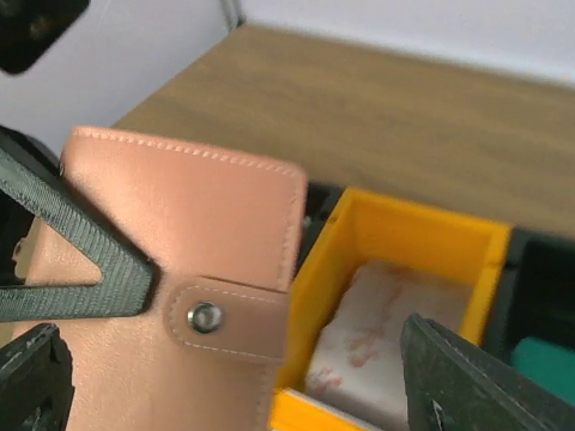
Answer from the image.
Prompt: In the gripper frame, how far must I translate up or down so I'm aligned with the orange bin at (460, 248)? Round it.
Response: down 12 cm

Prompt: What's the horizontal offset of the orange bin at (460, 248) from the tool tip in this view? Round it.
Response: right 17 cm

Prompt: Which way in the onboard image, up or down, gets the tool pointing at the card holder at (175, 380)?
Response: down

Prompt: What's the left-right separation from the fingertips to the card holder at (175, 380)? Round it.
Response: left 2 cm

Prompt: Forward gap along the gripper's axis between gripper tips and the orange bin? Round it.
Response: 22 cm

